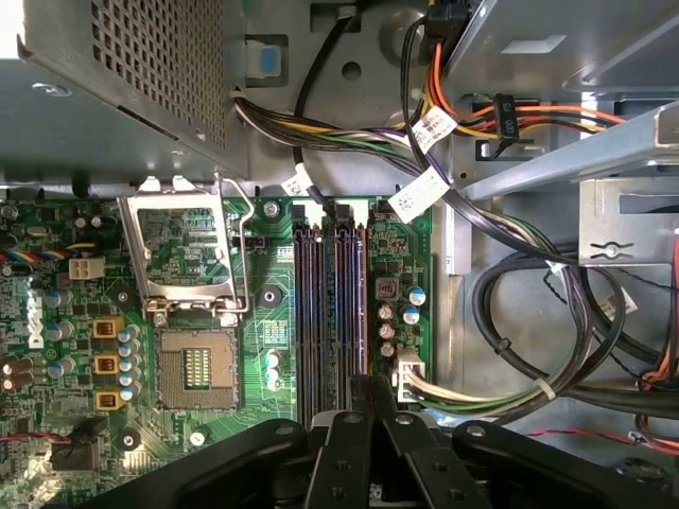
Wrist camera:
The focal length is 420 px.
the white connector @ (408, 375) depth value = 7.3 in.
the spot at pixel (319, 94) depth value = 8.4 in.
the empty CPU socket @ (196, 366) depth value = 8.4 in.
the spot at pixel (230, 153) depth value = 7.2 in.
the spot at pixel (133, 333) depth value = 8.2 in.
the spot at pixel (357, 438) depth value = 4.1 in.
